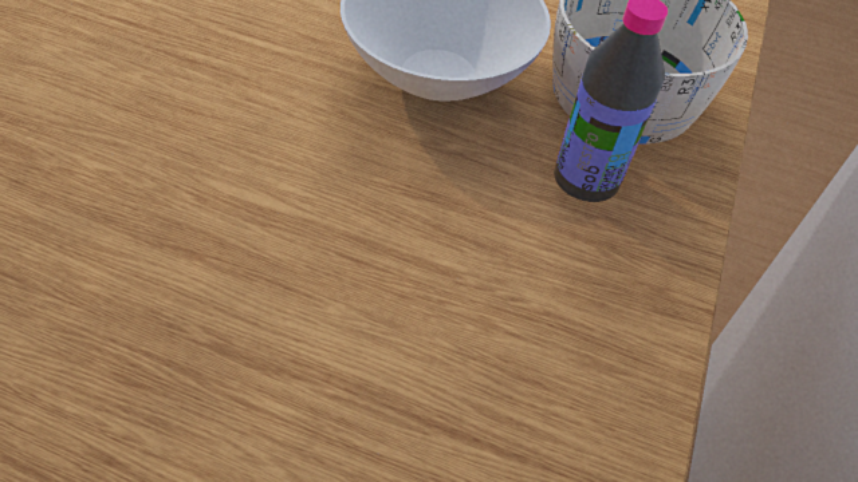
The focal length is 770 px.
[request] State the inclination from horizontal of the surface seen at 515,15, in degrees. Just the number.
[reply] 56
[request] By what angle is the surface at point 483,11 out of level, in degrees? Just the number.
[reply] 50
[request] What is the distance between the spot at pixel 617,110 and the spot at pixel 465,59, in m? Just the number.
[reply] 0.234
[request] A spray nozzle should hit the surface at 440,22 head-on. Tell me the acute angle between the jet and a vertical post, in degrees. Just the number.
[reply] 44
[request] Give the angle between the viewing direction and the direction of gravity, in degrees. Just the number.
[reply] 38
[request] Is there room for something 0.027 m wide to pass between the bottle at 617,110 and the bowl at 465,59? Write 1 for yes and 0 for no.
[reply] 1
